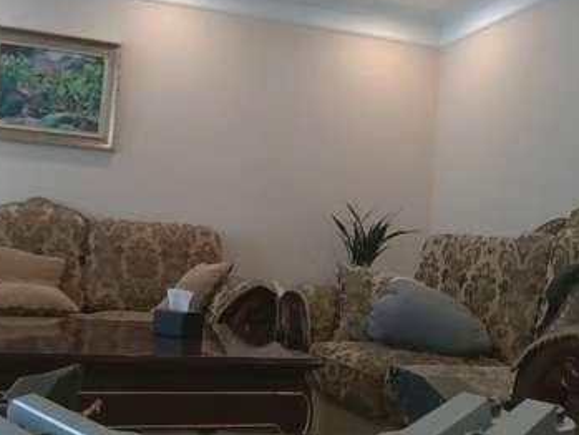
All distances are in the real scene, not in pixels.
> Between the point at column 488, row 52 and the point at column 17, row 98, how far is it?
2.94 meters
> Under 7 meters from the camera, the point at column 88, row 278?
Yes.
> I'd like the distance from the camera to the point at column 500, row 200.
The depth is 4.08 meters.
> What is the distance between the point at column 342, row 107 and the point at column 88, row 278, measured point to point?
I'd say 2.07 meters.
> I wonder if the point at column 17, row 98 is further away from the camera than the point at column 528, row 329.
Yes.
